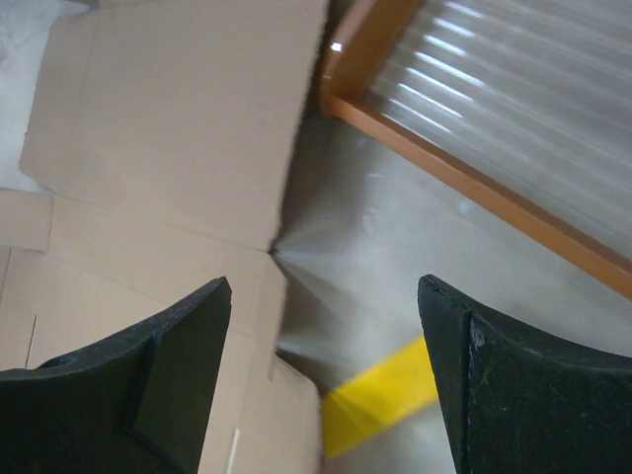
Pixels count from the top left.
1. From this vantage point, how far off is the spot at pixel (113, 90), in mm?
Its depth is about 347 millimetres.
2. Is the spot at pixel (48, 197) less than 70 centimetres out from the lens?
Yes.
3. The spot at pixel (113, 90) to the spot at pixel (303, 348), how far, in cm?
~29.0 centimetres
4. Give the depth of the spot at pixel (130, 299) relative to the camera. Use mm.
About 314 millimetres.
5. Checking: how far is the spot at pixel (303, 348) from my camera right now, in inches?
Maybe 9.4 inches.
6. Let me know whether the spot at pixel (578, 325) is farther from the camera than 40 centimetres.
No.
